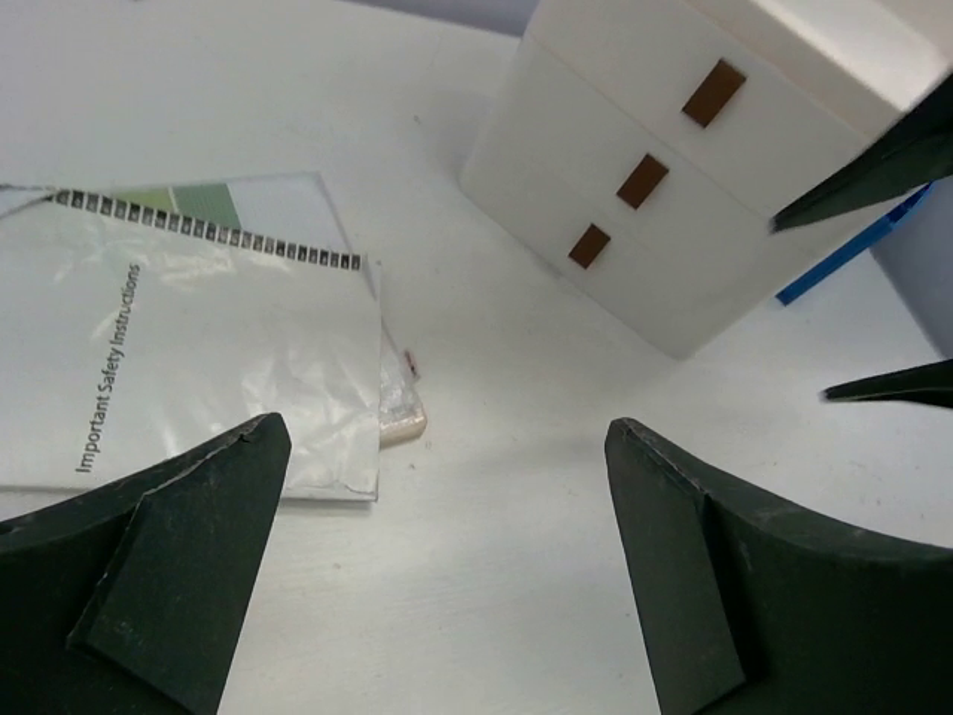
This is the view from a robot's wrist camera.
How far left/right must the TCP travel to sit in line with the small brown handle located at (722, 81)?
1. 161 mm to the left 2. 161 mm to the right
=> 2
How far past the fingertips, in the pointing direction, is the drawer located at (646, 52)?
1. 666 mm 2. 3123 mm 3. 307 mm 4. 1442 mm
=> 3
What's the horizontal offset of the drawer located at (646, 52) from the tool tip in this view?
1. 119 mm to the right 2. 119 mm to the left
=> 1
